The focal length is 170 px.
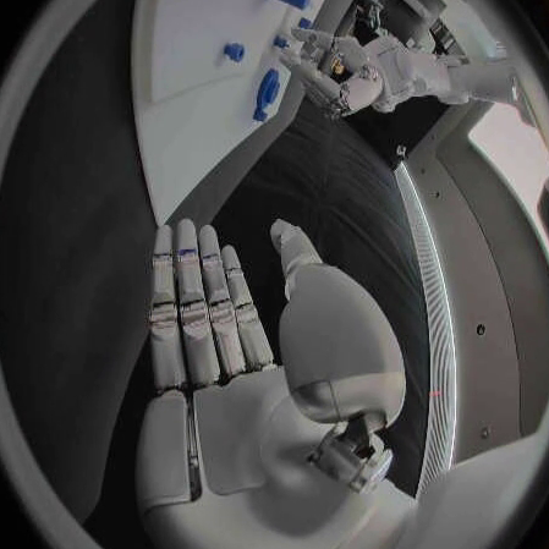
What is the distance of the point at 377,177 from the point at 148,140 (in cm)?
174.2

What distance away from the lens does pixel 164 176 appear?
12.6 centimetres

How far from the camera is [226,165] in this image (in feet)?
0.924

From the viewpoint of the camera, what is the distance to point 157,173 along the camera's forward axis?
0.113 m

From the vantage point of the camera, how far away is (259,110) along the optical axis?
23.1 cm

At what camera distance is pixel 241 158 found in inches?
13.21

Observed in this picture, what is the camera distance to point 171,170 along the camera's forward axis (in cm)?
13.2

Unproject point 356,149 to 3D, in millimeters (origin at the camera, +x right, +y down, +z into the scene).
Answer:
(811, -994, 1329)

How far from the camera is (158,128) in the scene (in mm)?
89

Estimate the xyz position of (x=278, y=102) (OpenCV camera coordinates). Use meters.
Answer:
(0.008, -0.341, 0.320)

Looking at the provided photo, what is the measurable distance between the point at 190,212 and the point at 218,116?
0.402 feet

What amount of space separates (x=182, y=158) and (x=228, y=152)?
0.379ft

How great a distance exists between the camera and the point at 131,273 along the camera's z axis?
139mm

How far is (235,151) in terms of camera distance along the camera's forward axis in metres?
0.281

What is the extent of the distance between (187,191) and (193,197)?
42 millimetres

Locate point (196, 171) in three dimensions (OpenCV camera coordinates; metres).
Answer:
(-0.098, -0.103, 0.177)
